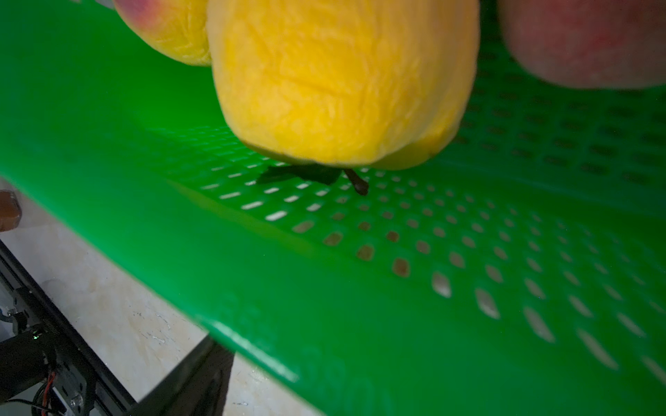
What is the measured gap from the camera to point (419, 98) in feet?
0.166

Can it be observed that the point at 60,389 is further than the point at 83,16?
Yes

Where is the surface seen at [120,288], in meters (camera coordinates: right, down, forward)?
(-0.212, 0.085, 0.241)

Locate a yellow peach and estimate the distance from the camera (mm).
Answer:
(342, 79), 46 mm

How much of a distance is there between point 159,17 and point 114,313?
291 millimetres

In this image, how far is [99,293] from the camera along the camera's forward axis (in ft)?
0.852

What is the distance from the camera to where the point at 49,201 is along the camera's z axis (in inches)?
2.37

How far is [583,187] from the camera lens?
92 millimetres

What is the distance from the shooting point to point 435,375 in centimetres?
3.5

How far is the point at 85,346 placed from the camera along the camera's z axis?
0.940 feet

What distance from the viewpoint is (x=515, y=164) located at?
100mm

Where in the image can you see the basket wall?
[324,306]

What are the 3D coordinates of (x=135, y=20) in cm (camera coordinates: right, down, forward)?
(-7.7, -6.9, 9.5)

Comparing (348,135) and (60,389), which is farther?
(60,389)

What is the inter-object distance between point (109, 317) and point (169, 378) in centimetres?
28.0

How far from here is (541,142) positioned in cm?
9.6

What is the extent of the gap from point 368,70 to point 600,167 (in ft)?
0.356

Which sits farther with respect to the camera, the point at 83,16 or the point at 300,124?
the point at 83,16
